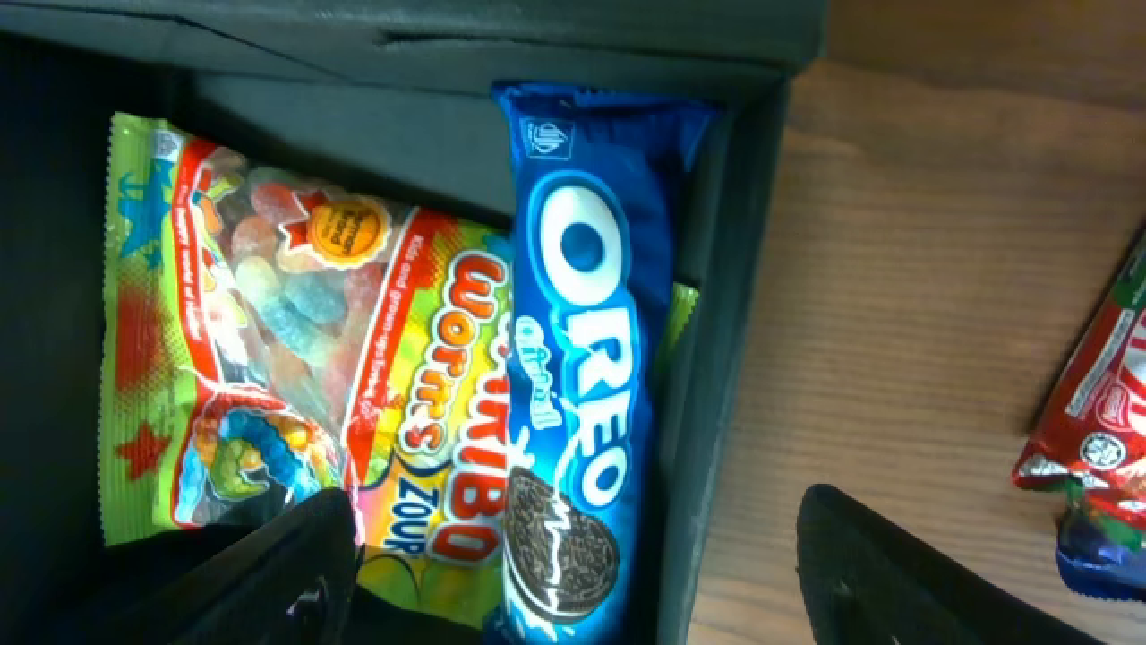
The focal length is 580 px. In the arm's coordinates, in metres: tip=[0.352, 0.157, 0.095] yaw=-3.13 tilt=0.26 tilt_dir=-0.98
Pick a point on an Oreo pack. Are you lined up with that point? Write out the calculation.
Oreo pack: pixel (602, 144)
Spot straight below the gripper: (602, 400)
Gap right in the picture ≈ -0.001 m
Gap up in the picture ≈ 0.066 m
Picture right, in the arm's axes = (cos(yaw), sin(yaw)) = (cos(-3.13), sin(-3.13)) = (-1.000, -0.012)
Picture up, in the arm's axes = (-sin(yaw), cos(yaw)) = (0.012, -1.000)
Move = gap right × picture right + gap up × picture up = -0.001 × (-1.000, -0.012) + 0.066 × (0.012, -1.000) = (0.002, -0.066) m
New position = tip + move = (0.352, 0.157) + (0.002, -0.066) = (0.354, 0.091) m
Length of the move = √(0.002² + (-0.066)²) = 0.066 m
Lined up (within 0.02 m)? 0.066 ≥ 0.02, so no
